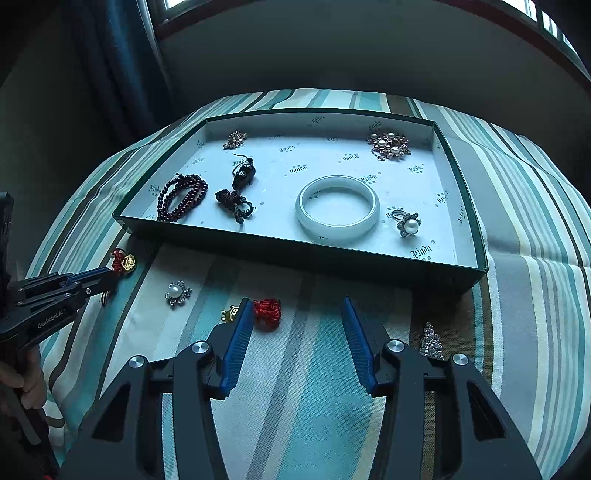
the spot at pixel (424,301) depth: 13.1 centimetres.
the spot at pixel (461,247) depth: 13.8 centimetres.
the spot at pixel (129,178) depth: 30.2 centimetres.
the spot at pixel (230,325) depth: 9.2 centimetres.
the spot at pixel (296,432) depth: 9.7 centimetres.
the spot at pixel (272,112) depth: 26.6 centimetres.
